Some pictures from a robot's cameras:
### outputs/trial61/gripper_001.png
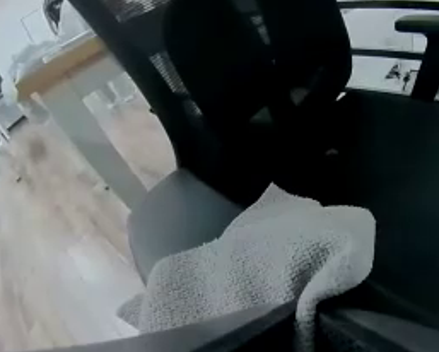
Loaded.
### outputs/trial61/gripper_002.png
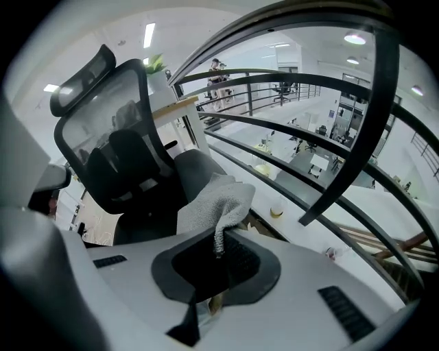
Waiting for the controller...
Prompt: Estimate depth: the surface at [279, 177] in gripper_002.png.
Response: Looks like 326.9 centimeters.

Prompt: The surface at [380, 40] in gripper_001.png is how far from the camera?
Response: Approximately 249.4 centimeters.

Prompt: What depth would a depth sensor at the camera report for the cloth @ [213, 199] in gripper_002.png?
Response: 13.3 centimeters from the camera.

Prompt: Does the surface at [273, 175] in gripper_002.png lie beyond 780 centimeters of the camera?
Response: No.

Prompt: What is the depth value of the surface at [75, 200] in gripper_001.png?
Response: I'd estimate 171.0 centimeters.

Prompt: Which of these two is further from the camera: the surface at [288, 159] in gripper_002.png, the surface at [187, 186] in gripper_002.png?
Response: The surface at [288, 159] in gripper_002.png is more distant.

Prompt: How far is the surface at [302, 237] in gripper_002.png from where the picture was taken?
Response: It's about 46.3 centimeters away.

